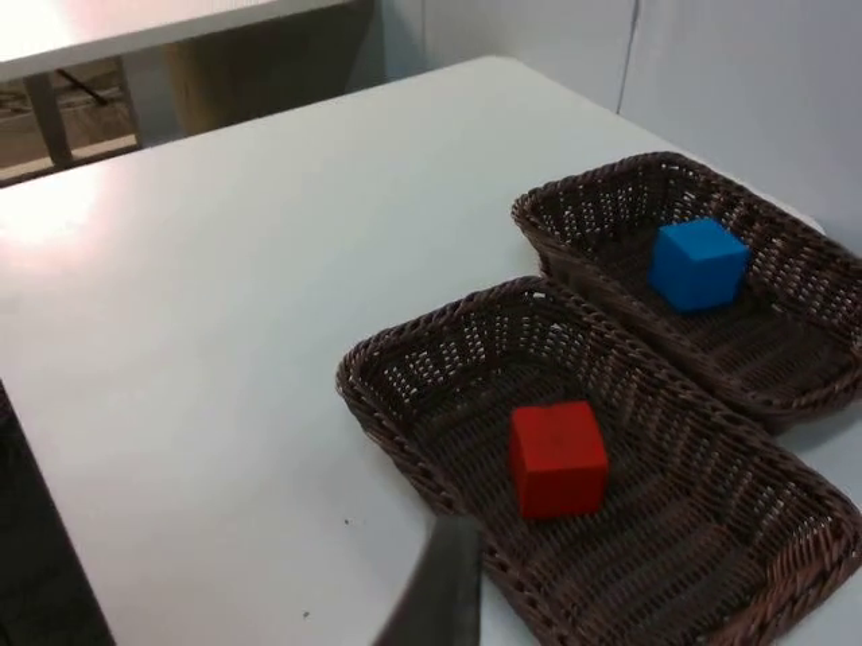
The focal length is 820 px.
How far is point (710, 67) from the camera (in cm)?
81.8
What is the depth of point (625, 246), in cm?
71.8
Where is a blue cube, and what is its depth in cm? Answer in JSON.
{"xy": [698, 259], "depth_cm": 61.4}
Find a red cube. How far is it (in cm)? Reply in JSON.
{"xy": [558, 458], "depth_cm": 47.6}
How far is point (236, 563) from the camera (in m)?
0.492
